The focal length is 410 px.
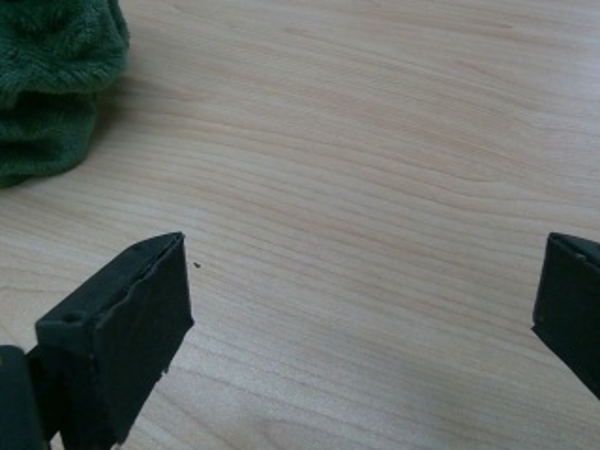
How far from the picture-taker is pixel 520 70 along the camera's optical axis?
0.740ft

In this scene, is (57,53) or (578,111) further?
(578,111)

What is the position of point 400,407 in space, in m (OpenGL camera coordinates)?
(0.030, -0.054, -0.118)

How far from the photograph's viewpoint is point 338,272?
149 mm

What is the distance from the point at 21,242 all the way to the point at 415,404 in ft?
0.520

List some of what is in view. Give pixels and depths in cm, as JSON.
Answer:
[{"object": "cloth", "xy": [17, 75], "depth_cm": 15.7}]

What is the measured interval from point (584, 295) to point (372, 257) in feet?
0.267

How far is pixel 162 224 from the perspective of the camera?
6.63 inches

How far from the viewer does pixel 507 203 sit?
0.539 feet

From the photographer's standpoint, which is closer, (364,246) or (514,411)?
(514,411)

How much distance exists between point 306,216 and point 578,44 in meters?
0.216

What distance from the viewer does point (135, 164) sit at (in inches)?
7.55

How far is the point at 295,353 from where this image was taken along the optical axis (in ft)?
0.429

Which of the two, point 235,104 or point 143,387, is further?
point 235,104

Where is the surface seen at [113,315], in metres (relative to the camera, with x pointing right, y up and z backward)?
(-0.029, -0.014, -0.064)

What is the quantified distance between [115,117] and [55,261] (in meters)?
0.089

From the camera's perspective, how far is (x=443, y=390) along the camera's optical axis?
120 millimetres

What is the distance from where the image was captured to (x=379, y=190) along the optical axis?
173mm
